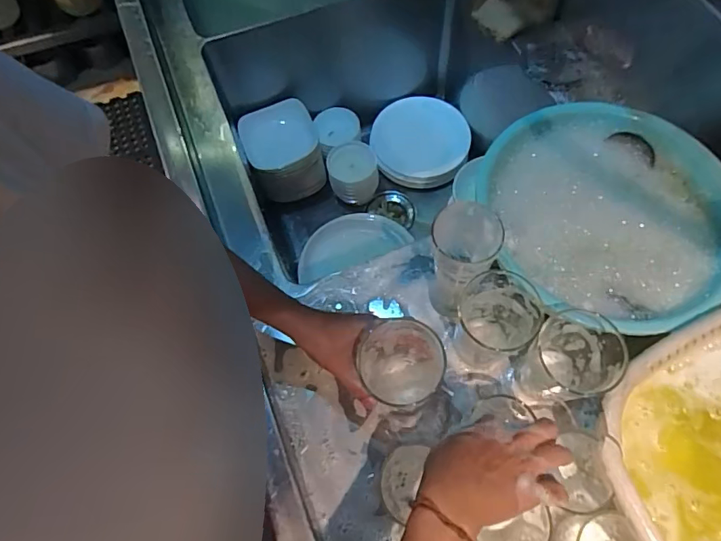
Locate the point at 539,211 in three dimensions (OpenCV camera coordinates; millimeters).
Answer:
(229, -75, 594)

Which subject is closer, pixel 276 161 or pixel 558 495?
pixel 558 495

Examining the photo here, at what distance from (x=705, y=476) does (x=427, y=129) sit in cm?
91.0

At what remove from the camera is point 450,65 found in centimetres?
119.9

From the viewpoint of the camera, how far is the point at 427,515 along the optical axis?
35.1 centimetres

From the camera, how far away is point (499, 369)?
591mm

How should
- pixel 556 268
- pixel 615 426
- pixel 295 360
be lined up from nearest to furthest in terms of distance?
pixel 615 426 → pixel 556 268 → pixel 295 360

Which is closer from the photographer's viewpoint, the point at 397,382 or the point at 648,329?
the point at 648,329

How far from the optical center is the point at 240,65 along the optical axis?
117.0 cm

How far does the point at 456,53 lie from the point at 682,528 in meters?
1.07

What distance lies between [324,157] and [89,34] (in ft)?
4.32

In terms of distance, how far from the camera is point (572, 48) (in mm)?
801

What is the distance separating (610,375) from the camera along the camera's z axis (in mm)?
461

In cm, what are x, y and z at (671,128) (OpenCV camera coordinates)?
(40.7, -18.6, 59.7)

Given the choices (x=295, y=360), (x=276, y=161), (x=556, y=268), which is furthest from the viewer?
(x=276, y=161)

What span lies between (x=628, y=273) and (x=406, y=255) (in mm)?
284

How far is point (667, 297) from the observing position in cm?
52.9

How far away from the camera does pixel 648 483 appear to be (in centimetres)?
45.5

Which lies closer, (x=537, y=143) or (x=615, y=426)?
(x=615, y=426)

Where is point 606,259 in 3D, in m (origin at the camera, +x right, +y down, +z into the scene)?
(0.296, -0.013, 0.555)

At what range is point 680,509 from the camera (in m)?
0.44

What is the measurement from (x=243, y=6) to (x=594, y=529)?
122.6cm

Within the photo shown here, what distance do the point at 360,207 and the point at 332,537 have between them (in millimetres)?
723
